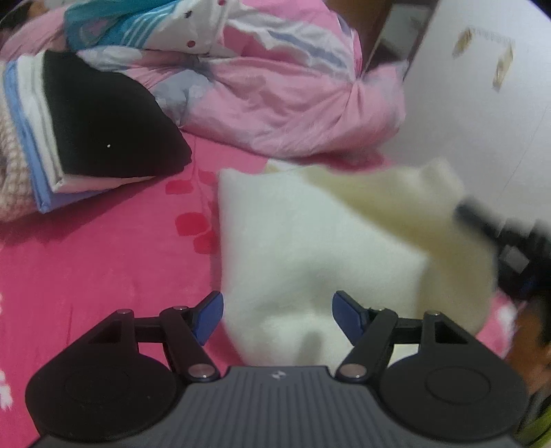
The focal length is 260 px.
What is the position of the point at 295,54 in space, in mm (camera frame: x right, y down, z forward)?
(53, -492, 567)

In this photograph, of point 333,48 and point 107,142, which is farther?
point 333,48

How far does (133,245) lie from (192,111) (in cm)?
38.8

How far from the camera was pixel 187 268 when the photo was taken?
27.4 cm

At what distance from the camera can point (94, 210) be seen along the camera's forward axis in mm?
277

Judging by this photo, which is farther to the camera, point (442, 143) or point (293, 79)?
point (442, 143)

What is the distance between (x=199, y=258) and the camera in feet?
0.949

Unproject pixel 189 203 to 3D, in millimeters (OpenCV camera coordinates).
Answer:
(-125, -52, 360)

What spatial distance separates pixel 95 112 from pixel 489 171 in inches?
66.16

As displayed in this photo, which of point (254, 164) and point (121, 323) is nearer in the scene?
point (121, 323)

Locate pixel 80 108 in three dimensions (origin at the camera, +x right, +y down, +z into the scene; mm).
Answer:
(-243, -163, 222)

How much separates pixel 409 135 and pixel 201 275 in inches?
71.48

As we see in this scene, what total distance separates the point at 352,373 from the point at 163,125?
0.464 metres

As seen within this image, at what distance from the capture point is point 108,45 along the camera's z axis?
17.06 inches

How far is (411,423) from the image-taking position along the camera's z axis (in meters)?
0.041

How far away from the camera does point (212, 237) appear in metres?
0.323

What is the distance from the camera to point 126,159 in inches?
11.58

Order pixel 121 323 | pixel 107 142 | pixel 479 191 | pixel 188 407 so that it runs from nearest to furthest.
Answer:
pixel 188 407 < pixel 121 323 < pixel 107 142 < pixel 479 191

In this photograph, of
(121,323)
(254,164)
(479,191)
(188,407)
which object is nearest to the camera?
(188,407)

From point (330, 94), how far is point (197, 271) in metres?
0.555

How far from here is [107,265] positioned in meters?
0.232

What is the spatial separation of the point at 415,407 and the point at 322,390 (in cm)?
2.4

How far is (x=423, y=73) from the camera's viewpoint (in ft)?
4.535
